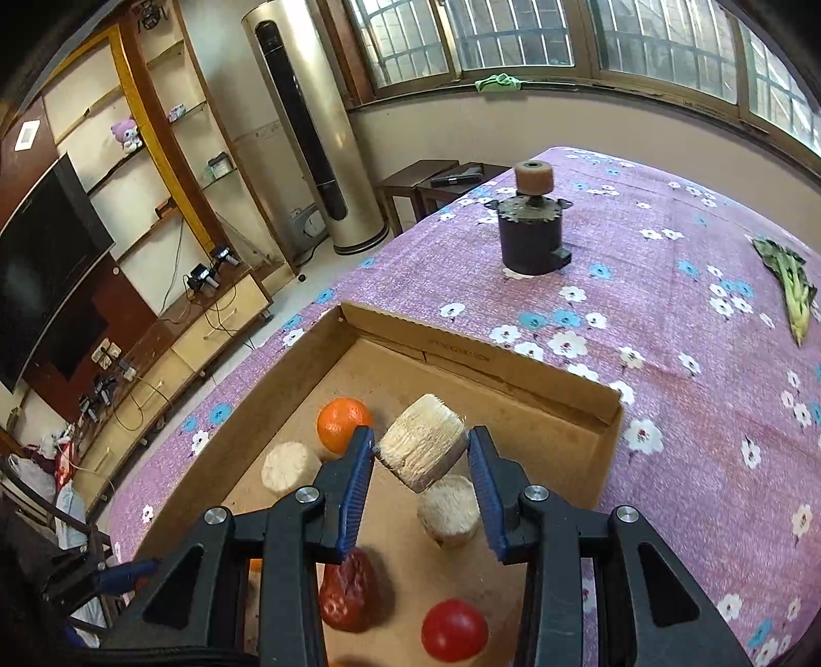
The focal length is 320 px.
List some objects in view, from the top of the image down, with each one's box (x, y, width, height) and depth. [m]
dark wooden stool: [376, 160, 83, 76]; 1.265 m
dark wooden stool: [417, 162, 93, 53]; 1.182 m
cardboard box: [136, 303, 486, 364]; 0.166 m
orange fruit: [317, 398, 56, 56]; 0.175 m
dried red date: [319, 548, 61, 85]; 0.109 m

